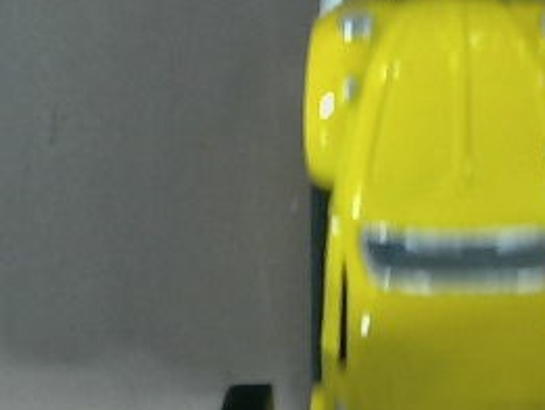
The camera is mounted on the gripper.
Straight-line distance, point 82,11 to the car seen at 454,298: 8.0 cm.
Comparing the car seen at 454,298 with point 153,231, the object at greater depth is point 153,231.
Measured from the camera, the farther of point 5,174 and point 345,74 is point 5,174.
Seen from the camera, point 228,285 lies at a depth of 17.8 cm.
